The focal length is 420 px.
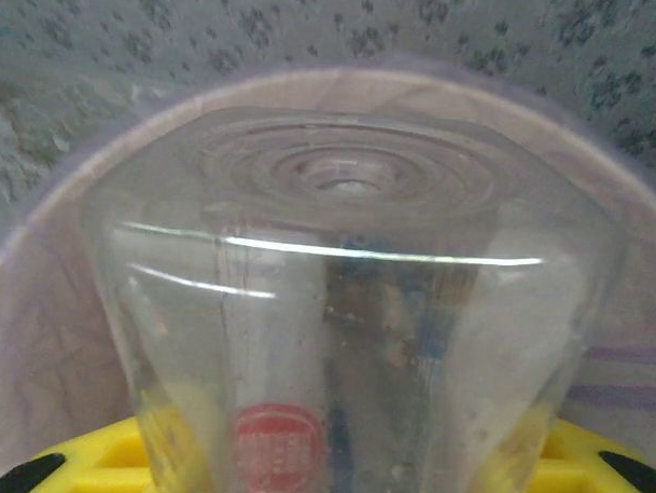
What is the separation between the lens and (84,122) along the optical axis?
1.731 feet

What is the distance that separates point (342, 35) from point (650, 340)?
36.4 cm

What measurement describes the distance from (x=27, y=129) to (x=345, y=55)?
0.416m

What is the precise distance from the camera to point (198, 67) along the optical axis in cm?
51.5

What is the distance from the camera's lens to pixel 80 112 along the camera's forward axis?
533 millimetres

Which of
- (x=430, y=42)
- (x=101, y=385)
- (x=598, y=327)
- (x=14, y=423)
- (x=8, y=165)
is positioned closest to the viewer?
(x=14, y=423)

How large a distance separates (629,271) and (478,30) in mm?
282

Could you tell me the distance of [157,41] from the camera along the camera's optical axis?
49.2cm

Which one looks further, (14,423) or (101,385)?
(101,385)

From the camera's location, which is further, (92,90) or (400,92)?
(92,90)

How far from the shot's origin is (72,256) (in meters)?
0.172

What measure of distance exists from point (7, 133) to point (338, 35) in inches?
17.42

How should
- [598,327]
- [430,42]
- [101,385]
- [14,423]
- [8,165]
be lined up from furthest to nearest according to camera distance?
[8,165] > [430,42] > [101,385] > [598,327] > [14,423]

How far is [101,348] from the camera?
205 mm

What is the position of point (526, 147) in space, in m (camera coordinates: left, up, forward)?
(-0.076, 0.038, 0.162)

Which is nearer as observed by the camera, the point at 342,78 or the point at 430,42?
the point at 342,78

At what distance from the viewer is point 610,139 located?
438 mm

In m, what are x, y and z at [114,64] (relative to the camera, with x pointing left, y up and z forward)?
(0.286, 0.244, 0.557)

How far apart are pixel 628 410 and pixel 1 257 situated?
25.1 cm

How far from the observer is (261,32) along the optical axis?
0.436 meters

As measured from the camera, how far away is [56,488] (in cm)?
5.5

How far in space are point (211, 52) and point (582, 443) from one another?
1.708 feet

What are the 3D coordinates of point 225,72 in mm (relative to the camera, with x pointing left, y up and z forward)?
(125, 212, 512)
